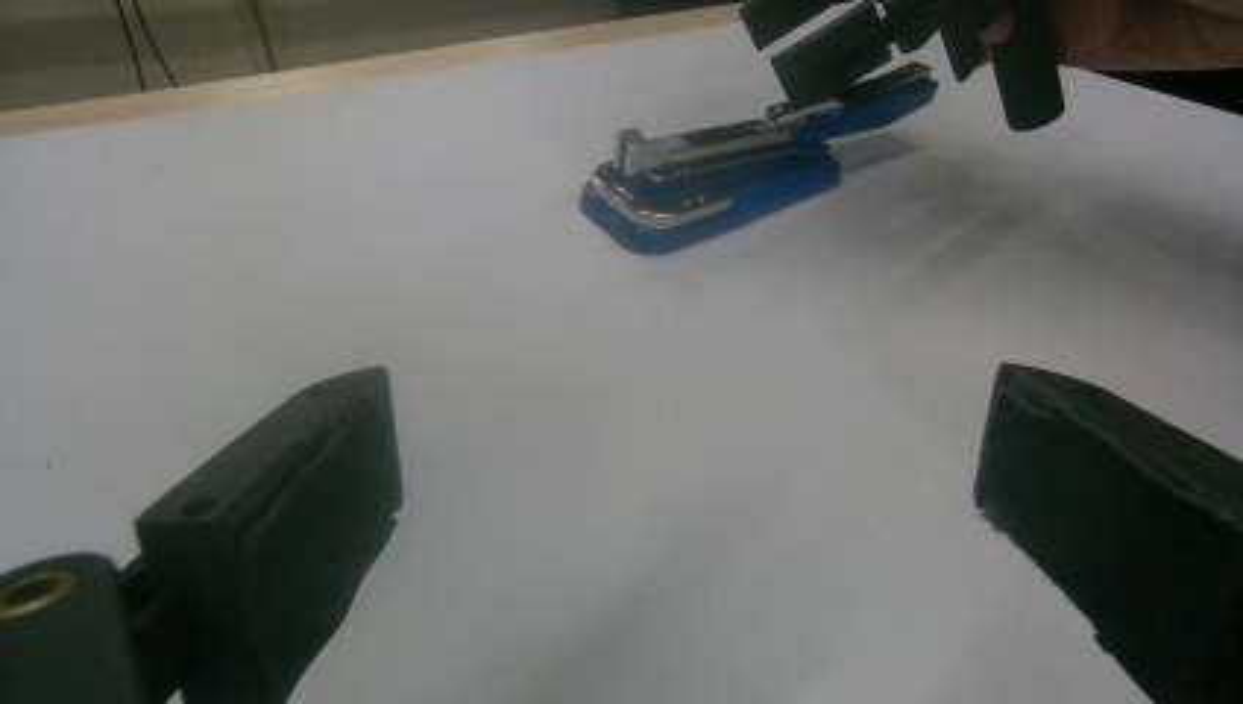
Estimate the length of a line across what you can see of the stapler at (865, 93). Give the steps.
True span ≈ 20.6 cm
Edges: (584, 189), (1050, 30)
Span in pixels = √((1050 - 584)² + (189 - 30)²) = 492 px
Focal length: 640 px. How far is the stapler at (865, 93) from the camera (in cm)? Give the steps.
Depth = focal length · true span / span in pixels = 640 · 20.6 / 492 = 26.8 cm
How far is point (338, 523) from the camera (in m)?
0.08
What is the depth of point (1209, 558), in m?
0.06
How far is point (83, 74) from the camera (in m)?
1.08
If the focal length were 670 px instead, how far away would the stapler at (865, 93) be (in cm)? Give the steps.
Depth = focal length · true span / span in pixels = 670 · 20.6 / 492 = 28.1 cm
